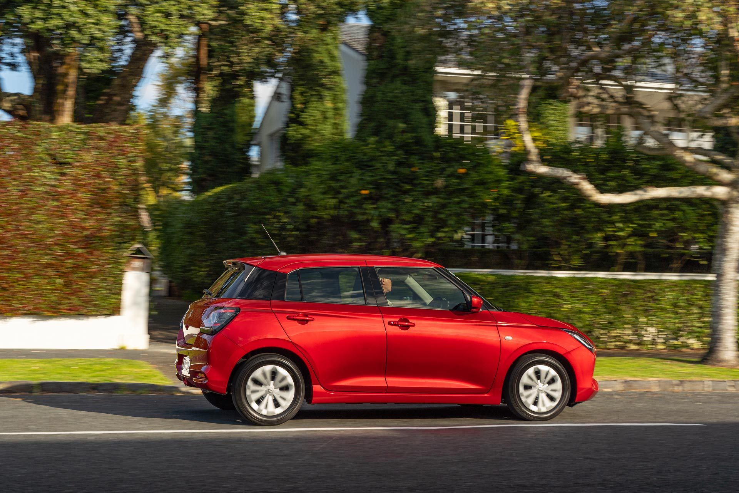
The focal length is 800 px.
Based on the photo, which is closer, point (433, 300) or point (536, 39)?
point (433, 300)

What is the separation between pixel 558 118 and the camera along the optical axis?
810 inches

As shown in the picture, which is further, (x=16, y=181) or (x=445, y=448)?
(x=16, y=181)

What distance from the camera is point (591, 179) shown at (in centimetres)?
1647

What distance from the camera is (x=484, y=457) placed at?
6.61 m

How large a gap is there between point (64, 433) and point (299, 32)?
1366 cm

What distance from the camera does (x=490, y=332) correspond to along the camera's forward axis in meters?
8.43

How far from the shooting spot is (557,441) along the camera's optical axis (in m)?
7.38

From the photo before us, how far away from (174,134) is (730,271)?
73.0ft

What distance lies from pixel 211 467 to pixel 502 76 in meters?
10.4

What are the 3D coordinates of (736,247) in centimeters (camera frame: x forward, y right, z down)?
(1402, 639, 2)

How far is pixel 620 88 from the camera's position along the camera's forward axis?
16719mm

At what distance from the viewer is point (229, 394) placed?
855 cm

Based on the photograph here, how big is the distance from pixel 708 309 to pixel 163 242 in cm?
1609

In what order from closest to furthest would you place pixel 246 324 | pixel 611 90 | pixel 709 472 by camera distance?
pixel 709 472 < pixel 246 324 < pixel 611 90

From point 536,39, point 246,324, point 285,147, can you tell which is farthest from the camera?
point 285,147

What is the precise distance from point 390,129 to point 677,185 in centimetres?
593

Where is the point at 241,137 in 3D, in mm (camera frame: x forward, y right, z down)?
(22797, -3614, -3080)

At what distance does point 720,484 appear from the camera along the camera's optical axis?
231 inches

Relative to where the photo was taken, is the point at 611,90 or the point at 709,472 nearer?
the point at 709,472

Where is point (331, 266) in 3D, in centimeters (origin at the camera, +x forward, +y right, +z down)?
(840, -40, 21)

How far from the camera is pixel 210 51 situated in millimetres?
19766

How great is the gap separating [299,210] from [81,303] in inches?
170
